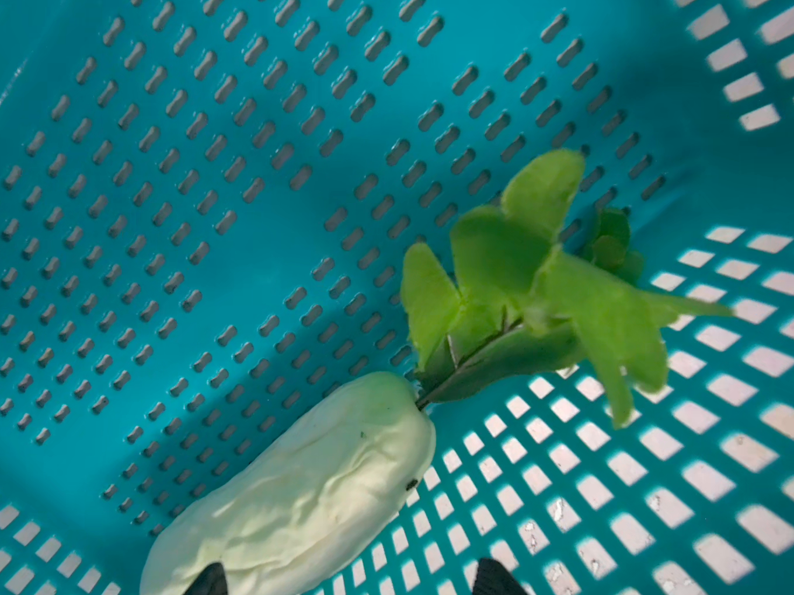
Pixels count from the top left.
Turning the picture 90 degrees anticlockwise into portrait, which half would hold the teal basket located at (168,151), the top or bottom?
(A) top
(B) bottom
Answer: (B)
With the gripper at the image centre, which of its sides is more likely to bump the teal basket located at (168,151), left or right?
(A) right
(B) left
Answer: (B)
